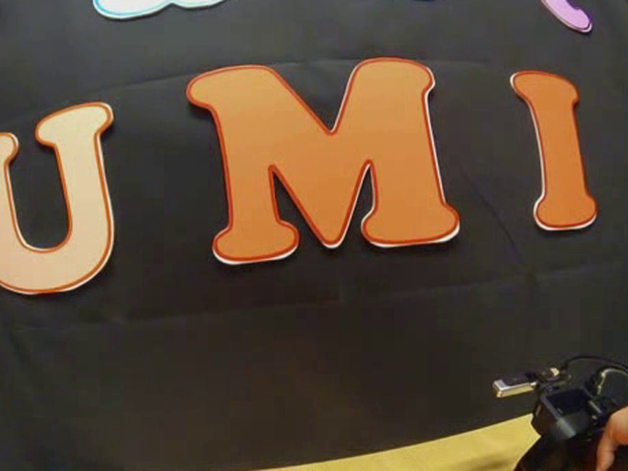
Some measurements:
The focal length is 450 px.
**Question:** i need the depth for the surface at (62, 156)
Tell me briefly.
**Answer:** 60.7 cm or so.

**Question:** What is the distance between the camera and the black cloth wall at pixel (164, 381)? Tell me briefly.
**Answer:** 62.7 cm or so.

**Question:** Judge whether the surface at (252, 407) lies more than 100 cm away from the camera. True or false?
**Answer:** False.

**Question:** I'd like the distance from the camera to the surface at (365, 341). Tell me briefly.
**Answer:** About 68.5 cm.

